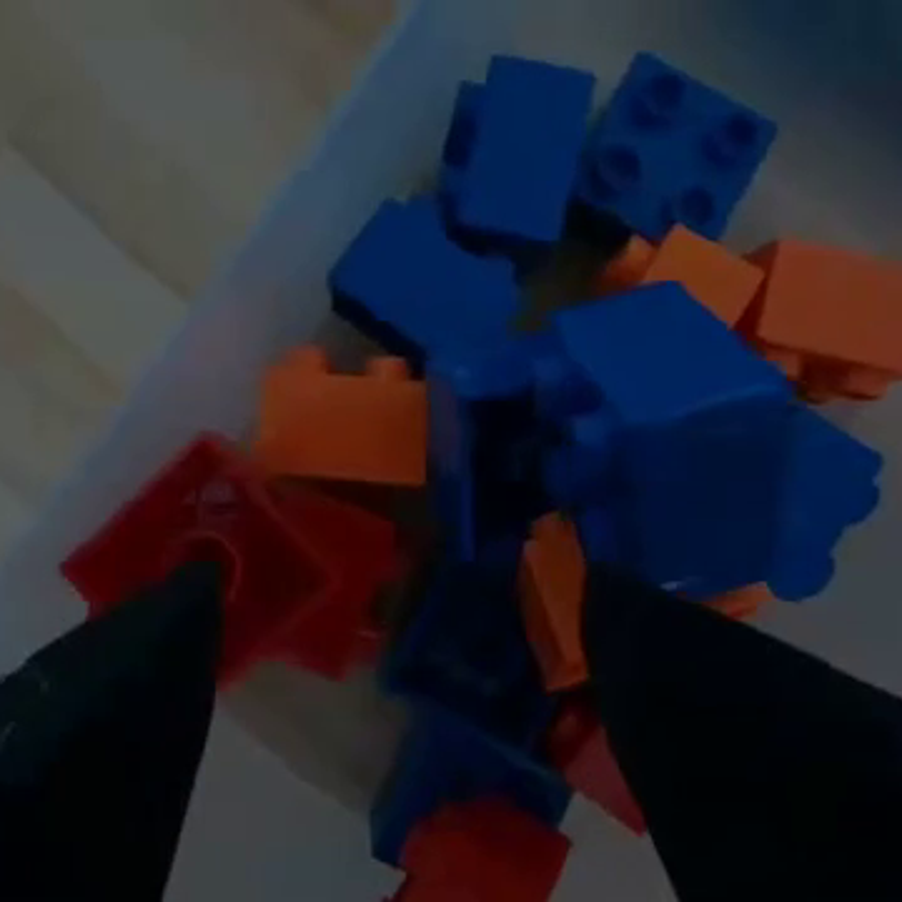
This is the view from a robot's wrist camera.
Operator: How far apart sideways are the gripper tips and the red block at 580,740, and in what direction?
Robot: Right 0.034 m.
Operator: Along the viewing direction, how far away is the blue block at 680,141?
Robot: 0.157 m.
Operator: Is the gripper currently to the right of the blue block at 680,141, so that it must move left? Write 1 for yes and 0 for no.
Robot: 0
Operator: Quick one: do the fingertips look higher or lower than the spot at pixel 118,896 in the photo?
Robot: Higher.
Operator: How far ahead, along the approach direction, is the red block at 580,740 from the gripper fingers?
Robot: 0.026 m.
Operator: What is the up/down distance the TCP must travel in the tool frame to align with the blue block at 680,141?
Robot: Up 0.058 m.
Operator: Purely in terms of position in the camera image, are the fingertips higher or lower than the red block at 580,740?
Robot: Higher.
